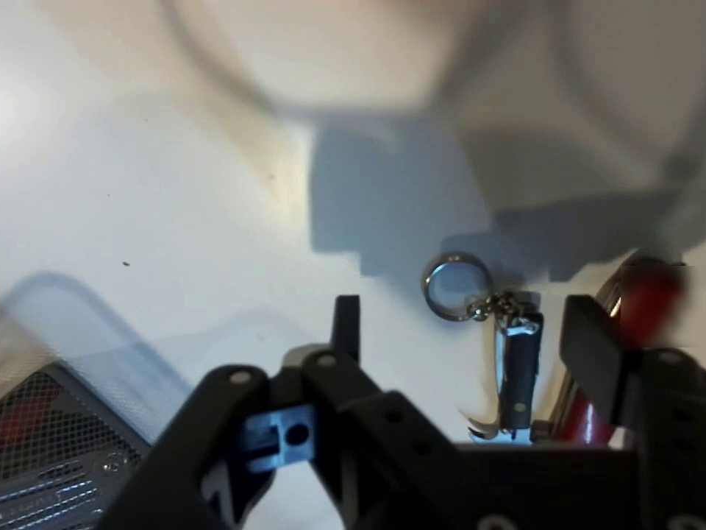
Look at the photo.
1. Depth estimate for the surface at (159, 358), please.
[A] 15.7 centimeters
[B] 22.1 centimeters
B
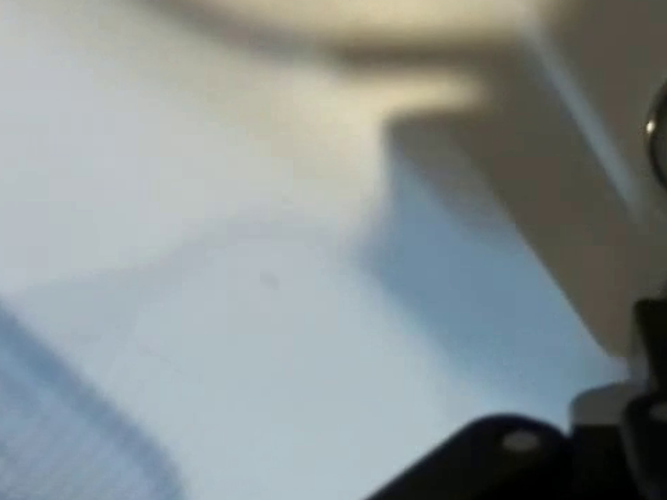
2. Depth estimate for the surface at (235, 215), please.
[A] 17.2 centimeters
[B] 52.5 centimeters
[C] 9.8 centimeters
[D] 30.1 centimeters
A
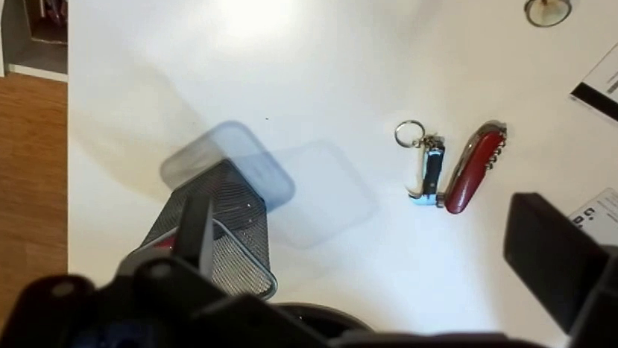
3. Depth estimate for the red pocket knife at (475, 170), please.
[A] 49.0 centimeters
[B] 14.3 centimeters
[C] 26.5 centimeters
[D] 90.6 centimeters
A
